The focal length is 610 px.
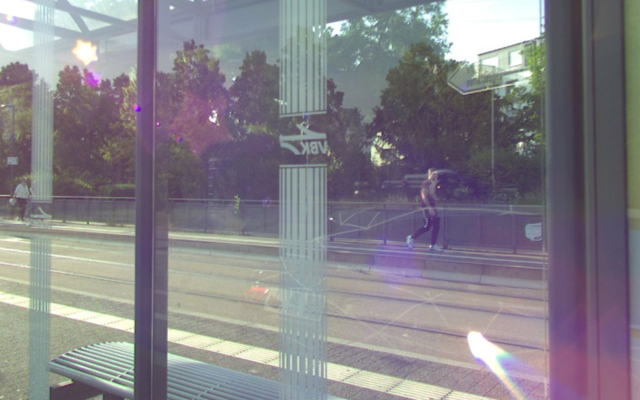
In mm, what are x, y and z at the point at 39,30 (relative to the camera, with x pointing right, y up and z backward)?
(-1226, 722, -2481)

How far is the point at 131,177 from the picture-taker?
2.05 m

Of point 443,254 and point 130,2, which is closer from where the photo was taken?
point 130,2

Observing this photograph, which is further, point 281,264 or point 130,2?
point 281,264

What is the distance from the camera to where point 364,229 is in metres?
15.0

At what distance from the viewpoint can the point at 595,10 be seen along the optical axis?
4.46ft

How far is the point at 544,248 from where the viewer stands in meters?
13.0

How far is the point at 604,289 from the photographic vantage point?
9.78 m

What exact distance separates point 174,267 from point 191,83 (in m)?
7.62

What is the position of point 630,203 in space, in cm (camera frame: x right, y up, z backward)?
(987, -5, -2171)

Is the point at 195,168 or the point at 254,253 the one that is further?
the point at 195,168

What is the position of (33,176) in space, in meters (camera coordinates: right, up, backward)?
(-1.28, 0.10, -2.55)

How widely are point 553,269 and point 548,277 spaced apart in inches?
5.6

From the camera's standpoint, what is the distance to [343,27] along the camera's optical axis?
1.71 meters

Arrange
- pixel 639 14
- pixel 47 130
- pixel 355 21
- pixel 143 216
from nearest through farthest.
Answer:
pixel 639 14 → pixel 355 21 → pixel 47 130 → pixel 143 216

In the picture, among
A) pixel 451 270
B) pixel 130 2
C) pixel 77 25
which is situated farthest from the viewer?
pixel 451 270

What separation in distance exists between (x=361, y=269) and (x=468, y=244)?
3015 mm

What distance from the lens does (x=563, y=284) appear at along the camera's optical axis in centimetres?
1004

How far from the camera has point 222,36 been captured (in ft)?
13.7

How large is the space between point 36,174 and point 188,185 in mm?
26275

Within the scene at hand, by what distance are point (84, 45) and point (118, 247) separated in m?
11.1

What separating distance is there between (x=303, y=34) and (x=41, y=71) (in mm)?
1409

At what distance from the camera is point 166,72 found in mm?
2111
